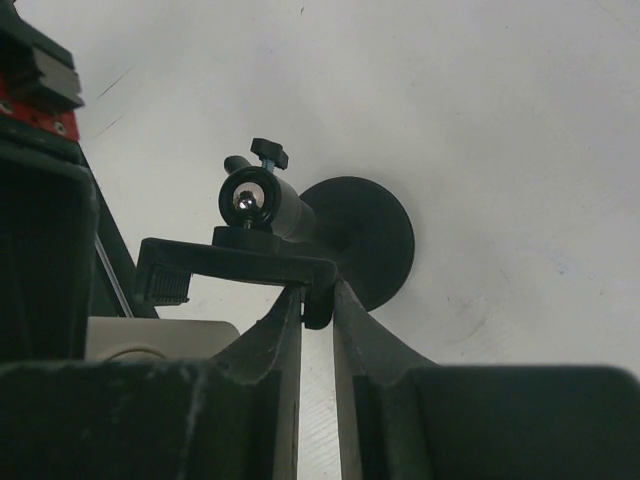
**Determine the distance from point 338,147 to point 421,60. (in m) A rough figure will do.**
0.10 m

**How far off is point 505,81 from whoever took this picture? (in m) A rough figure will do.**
0.30 m

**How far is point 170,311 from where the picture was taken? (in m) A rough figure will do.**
0.36 m

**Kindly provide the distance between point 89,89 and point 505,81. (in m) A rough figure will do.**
0.42 m

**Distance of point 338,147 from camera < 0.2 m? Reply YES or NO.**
NO

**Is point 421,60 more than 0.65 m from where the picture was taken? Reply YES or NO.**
NO

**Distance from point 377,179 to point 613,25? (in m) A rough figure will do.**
0.20 m

